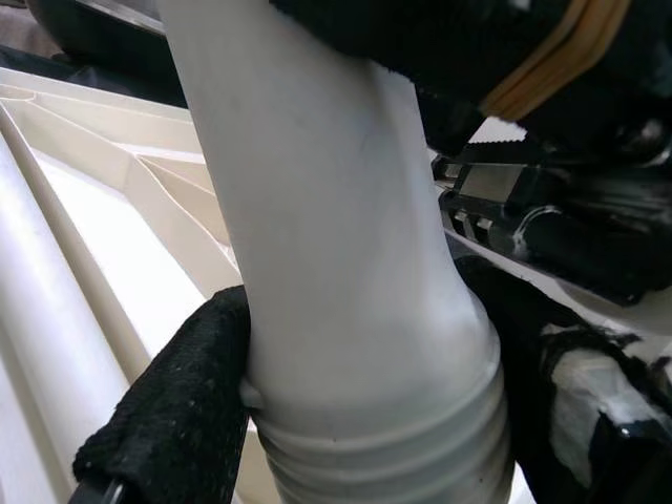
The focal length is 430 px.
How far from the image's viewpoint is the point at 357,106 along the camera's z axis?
0.063 m

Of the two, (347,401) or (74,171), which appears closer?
(347,401)

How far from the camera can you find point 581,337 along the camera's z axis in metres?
0.061

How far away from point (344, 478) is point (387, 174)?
4.7 centimetres

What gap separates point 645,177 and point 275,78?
57mm

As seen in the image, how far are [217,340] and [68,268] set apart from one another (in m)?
0.157

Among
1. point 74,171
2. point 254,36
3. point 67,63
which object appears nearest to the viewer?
point 254,36

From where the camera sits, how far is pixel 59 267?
189 millimetres

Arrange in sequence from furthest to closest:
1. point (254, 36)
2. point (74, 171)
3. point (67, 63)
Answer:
1. point (67, 63)
2. point (74, 171)
3. point (254, 36)

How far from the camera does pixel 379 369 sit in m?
0.063

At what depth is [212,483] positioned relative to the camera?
0.062 meters

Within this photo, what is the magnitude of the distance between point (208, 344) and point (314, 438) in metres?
0.023

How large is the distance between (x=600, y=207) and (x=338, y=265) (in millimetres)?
44

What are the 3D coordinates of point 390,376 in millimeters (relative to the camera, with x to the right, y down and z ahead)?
(7, 18, 63)

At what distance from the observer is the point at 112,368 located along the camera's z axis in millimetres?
156

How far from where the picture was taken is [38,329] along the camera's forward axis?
6.25 inches

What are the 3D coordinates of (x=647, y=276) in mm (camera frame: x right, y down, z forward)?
(48, 4, 66)

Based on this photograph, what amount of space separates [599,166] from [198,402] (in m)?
0.071

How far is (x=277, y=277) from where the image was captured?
2.66 inches

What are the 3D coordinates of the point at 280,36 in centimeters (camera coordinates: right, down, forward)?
(-0.8, -3.0, 5.9)

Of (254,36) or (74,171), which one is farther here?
(74,171)

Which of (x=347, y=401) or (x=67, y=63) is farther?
(x=67, y=63)

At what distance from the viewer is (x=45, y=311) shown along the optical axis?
16.5cm
